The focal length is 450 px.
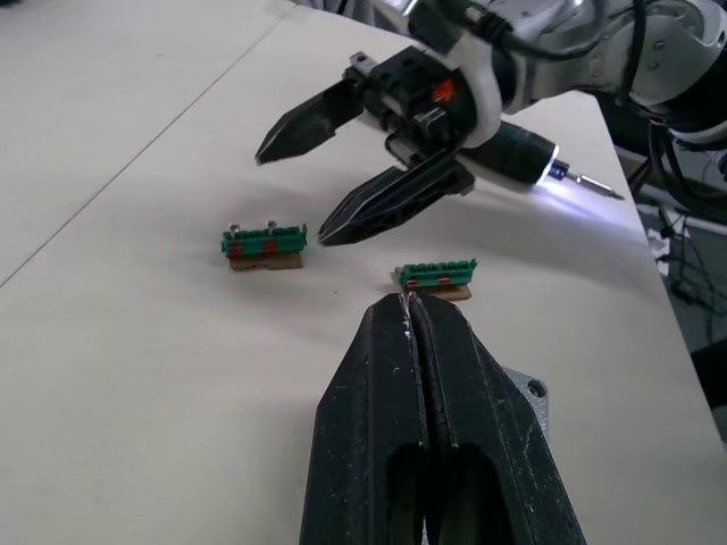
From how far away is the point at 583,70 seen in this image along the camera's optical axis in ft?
0.802

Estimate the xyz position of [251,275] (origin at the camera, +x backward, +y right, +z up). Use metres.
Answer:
(-0.257, -0.065, -0.002)

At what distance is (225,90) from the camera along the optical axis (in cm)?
40.3

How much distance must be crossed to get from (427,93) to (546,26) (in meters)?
0.063

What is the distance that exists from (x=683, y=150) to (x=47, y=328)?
0.417 m

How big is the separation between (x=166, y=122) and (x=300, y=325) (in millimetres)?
220

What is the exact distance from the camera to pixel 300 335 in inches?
9.30

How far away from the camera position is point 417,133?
0.230 metres

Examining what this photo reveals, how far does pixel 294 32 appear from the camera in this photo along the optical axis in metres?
0.532

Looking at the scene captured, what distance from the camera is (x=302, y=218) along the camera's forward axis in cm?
30.1

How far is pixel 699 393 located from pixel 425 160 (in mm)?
218

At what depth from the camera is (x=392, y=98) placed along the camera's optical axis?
227 mm

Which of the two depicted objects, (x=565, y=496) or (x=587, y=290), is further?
(x=587, y=290)

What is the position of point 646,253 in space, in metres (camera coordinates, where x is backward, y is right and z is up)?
(-0.358, 0.227, 0.014)

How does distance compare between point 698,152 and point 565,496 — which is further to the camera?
point 698,152

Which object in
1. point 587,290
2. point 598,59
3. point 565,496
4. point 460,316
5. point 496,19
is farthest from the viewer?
point 587,290

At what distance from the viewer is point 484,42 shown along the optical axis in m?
0.195

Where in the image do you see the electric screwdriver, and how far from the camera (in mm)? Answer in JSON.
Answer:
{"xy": [520, 164], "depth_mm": 364}
